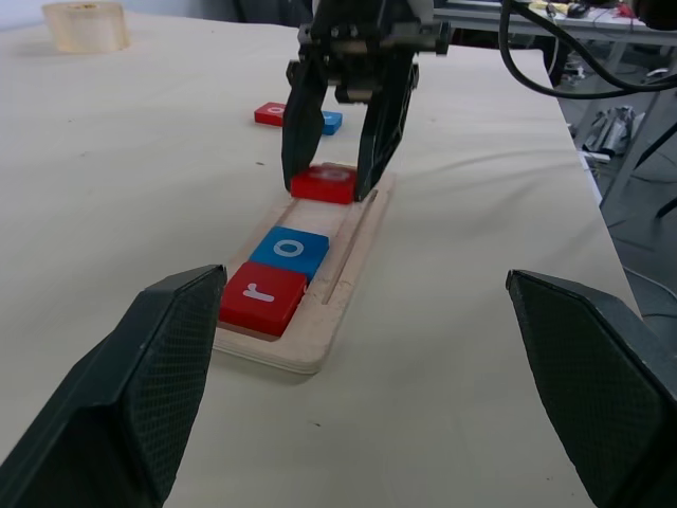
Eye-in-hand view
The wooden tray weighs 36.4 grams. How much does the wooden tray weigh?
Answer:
36.4 grams
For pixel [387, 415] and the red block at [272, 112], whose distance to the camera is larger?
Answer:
the red block at [272, 112]
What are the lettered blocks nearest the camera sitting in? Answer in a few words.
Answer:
A wooden tray
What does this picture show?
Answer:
A robot gripper holds a red block over a wooden tray that already has a red block and a blue block in it, on a pale table.
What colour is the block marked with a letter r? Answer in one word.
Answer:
Red
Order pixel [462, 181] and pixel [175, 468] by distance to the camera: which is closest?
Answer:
pixel [175, 468]
